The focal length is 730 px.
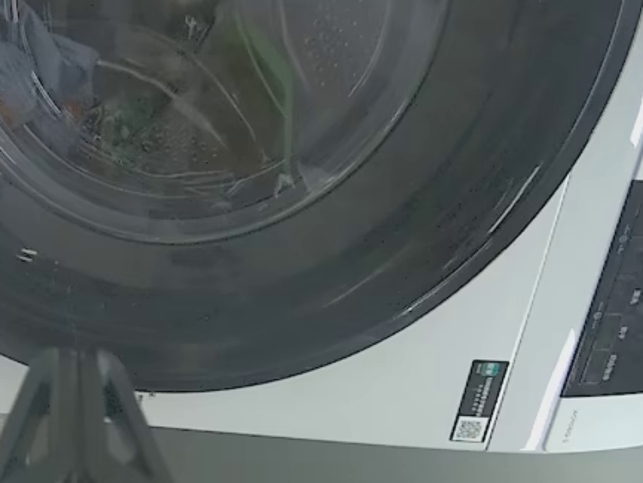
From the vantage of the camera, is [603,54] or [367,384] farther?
[367,384]

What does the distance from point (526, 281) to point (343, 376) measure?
0.439ft

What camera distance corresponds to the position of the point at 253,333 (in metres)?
0.476

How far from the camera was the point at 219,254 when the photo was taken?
18.41 inches

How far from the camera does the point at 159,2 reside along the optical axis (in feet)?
1.541

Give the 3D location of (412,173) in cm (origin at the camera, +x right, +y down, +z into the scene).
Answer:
(5.1, -4.0, 47.5)

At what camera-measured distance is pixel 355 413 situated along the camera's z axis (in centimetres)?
55.4

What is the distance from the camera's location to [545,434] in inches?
23.15

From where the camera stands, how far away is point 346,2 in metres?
0.474

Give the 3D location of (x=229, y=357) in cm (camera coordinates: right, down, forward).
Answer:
(-5.9, 7.7, 47.7)

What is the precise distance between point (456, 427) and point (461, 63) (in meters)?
0.261

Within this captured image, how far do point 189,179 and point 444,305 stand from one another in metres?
0.192

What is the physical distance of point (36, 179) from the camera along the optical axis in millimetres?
464

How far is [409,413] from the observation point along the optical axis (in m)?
0.560

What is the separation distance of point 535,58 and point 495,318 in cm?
17.5

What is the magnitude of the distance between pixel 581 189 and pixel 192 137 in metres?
0.245

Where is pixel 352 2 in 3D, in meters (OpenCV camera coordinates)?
(0.017, -0.145, 0.474)

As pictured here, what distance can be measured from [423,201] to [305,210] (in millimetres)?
70

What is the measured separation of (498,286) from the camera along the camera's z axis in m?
0.531
